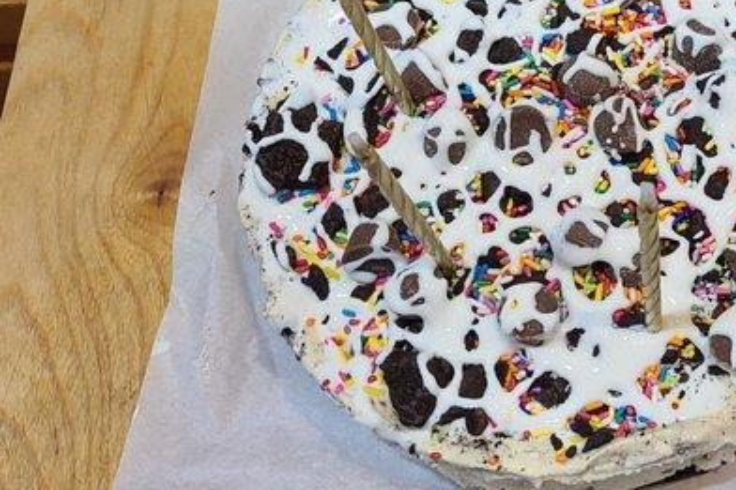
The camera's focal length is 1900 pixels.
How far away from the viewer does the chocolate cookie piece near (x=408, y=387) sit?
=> 658 millimetres
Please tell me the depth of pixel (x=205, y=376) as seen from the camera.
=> 713 millimetres
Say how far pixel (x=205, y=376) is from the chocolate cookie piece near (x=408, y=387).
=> 97 millimetres
